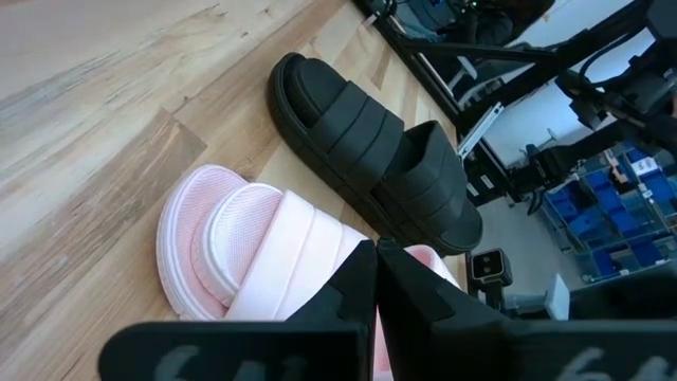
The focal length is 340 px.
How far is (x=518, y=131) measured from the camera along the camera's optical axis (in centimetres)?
394.9

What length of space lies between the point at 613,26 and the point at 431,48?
1.056 feet

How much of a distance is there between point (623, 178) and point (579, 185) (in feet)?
1.429

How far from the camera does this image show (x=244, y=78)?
0.323 metres

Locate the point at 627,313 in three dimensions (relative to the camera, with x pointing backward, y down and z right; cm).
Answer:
(-112.4, 39.7, 94.9)

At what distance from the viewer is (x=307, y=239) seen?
212 millimetres

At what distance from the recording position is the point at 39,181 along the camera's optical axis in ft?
0.558

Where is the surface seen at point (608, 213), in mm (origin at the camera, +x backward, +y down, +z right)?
(-3998, 226, 3150)

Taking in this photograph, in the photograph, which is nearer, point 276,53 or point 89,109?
point 89,109

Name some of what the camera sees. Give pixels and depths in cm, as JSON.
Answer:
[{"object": "pink slide", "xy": [266, 249], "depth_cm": 19.5}]

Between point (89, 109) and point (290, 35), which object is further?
point (290, 35)

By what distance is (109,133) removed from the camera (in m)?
0.207

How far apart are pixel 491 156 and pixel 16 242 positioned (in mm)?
878

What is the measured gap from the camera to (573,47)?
2.134 ft

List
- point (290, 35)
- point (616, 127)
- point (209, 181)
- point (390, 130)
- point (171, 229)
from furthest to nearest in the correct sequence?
1. point (616, 127)
2. point (290, 35)
3. point (390, 130)
4. point (209, 181)
5. point (171, 229)

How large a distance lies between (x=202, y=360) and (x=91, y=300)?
17.0cm

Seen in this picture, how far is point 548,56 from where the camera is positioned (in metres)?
0.671

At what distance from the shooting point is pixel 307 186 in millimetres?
321
